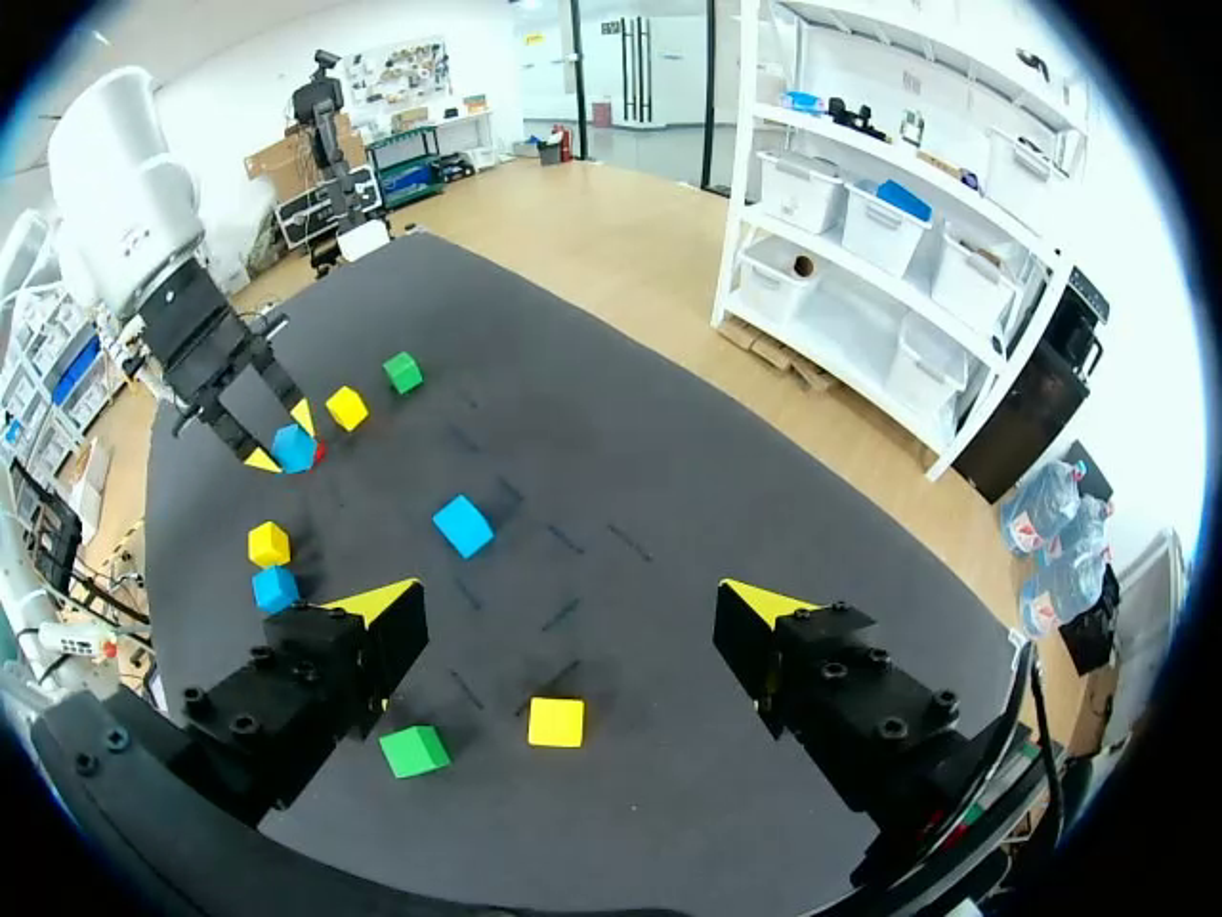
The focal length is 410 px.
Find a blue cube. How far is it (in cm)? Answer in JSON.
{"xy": [464, 526], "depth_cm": 27.9}
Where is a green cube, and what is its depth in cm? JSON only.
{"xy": [413, 753], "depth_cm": 17.7}
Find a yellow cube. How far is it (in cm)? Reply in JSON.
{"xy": [558, 721], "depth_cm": 19.4}
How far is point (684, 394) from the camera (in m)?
0.388
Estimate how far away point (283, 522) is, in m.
0.314
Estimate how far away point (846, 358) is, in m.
1.213
